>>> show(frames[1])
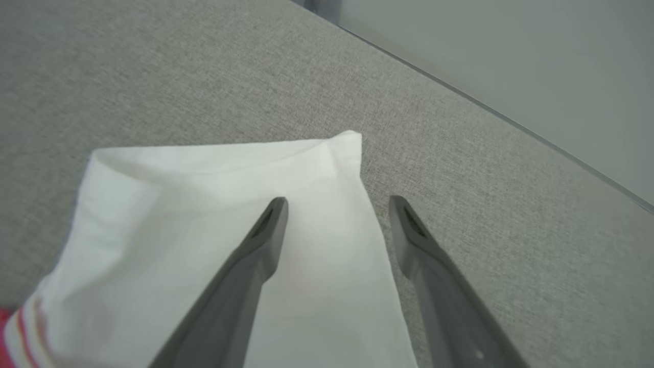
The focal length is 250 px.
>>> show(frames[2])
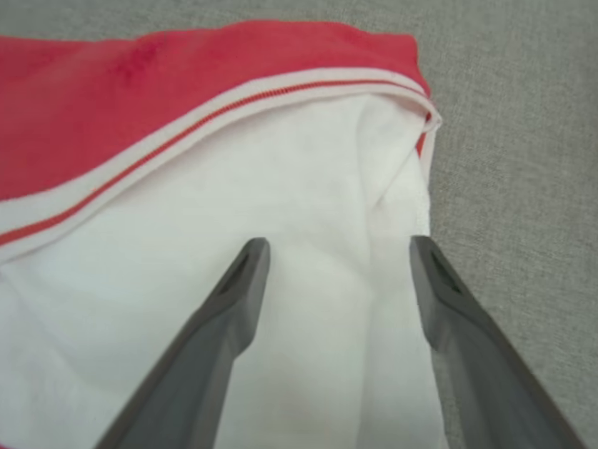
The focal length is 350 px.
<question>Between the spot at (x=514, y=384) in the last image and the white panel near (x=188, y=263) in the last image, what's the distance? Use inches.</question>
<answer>approx. 3.6 in</answer>
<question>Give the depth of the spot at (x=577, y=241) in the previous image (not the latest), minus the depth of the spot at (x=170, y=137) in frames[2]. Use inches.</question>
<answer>1.8 in</answer>
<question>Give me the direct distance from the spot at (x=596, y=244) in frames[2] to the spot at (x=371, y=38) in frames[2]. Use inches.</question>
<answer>approx. 4.8 in</answer>
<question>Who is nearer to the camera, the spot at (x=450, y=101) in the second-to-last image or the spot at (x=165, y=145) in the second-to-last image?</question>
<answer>the spot at (x=165, y=145) in the second-to-last image</answer>
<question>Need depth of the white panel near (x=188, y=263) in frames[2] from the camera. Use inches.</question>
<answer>approx. 4.5 in</answer>
